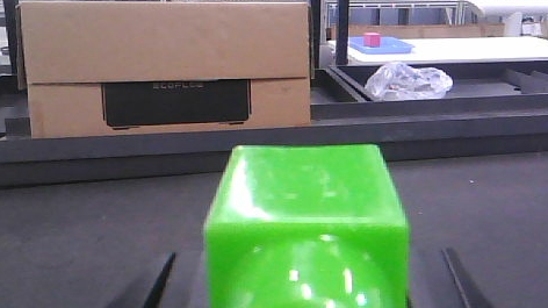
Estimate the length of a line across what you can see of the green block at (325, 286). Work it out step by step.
Real size ≈ 3.0 cm
Endpoints: (208, 286), (408, 286)
Apparent size = 408 - 208 = 200 px
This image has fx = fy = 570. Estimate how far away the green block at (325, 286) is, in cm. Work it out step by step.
Depth = focal length × real size / apparent size = 570 × 3.0 / 200 = 8.6 cm
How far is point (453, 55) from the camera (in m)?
2.261
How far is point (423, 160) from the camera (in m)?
1.041
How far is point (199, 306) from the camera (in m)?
0.088
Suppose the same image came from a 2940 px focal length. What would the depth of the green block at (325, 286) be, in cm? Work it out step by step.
Depth = focal length × real size / apparent size = 2940 × 3.0 / 200 = 44.1 cm
